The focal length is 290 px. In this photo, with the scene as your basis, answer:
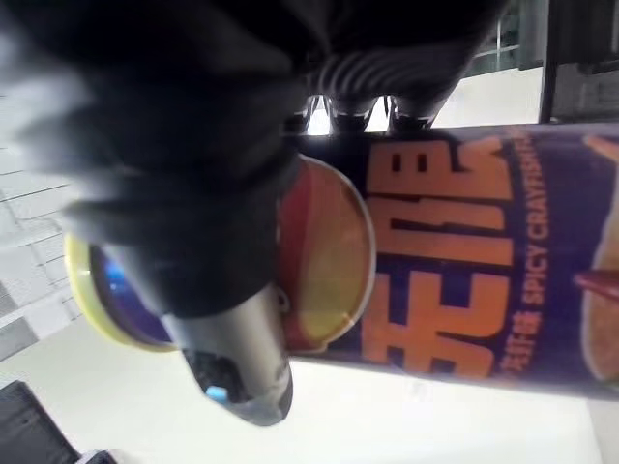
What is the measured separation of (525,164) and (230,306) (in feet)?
0.280

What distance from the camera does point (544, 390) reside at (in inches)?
3.34

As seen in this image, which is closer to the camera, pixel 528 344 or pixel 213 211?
pixel 213 211

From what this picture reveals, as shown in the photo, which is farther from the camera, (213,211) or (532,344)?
(532,344)

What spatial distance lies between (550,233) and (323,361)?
0.070 m

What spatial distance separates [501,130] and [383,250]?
0.177 ft

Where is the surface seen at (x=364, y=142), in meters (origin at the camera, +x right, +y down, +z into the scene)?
(0.019, -0.030, 0.088)

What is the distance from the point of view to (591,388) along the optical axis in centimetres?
7.7

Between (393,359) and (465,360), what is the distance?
0.062ft

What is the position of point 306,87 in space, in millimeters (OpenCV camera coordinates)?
(1, -33, 63)

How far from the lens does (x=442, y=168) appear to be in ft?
0.270

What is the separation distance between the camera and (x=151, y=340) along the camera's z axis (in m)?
0.093

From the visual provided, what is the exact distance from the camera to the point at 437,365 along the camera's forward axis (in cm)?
8.2

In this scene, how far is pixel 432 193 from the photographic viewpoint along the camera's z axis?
80mm

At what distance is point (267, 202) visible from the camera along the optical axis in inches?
2.41

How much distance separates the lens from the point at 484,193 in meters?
0.079

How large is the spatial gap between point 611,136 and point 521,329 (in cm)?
5.8

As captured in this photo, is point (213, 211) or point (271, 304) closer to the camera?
point (213, 211)

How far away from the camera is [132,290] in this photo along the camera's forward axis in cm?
8.9

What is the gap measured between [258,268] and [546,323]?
75 millimetres

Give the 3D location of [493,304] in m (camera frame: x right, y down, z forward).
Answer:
(0.050, 0.016, 0.076)
